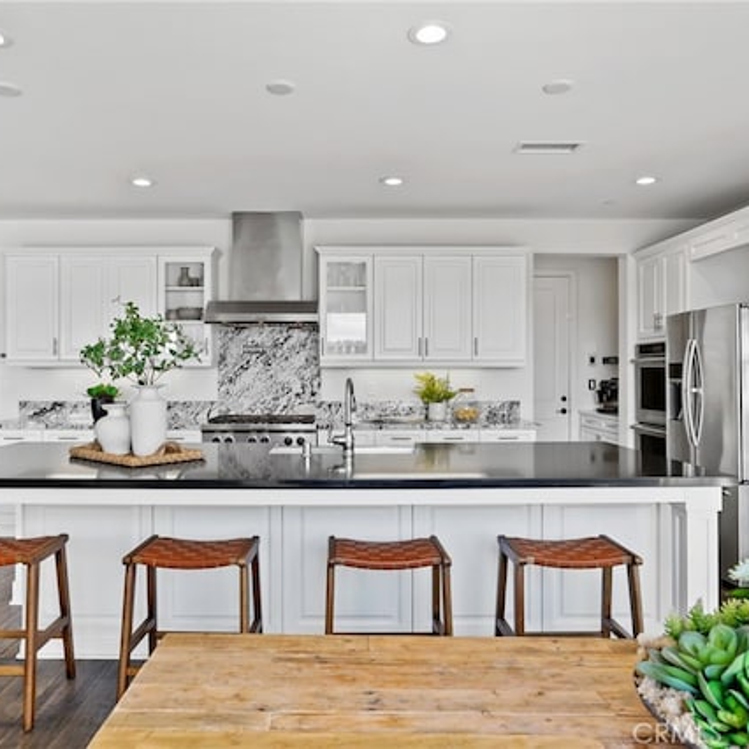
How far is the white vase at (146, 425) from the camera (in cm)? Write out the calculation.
Edges: (147, 385), (147, 456)
Physical size ≈ 30.9 cm
Size in pixels = 456 − 385 = 71 px
Focal length ≈ 660 px
Distance from the camera = focal length × physical size ÷ size in pixels = 660 × 30.9 ÷ 71 = 287.2 cm
